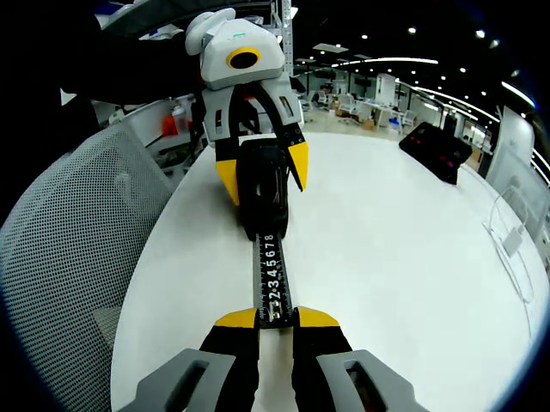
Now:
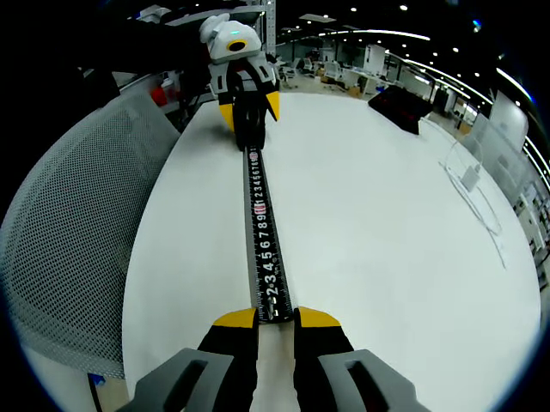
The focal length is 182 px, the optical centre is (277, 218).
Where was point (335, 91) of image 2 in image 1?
[349, 125]
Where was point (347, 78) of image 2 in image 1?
[361, 111]
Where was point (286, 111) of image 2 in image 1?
[312, 163]
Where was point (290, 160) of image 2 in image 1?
[327, 270]
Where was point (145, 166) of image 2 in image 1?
[123, 240]
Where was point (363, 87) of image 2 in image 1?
[377, 120]
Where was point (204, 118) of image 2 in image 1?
[205, 168]
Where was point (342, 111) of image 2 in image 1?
[378, 161]
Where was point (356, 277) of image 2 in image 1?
out of view
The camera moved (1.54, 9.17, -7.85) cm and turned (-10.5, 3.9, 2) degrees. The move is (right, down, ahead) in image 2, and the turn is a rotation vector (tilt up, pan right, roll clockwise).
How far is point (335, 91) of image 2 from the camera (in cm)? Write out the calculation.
In image 1: (349, 125)
Lens distortion: too large to triangulate
Depth ≈ 281.7 cm
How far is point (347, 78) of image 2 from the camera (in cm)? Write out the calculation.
In image 1: (361, 111)
Lens distortion: too large to triangulate
Depth ≈ 274.4 cm
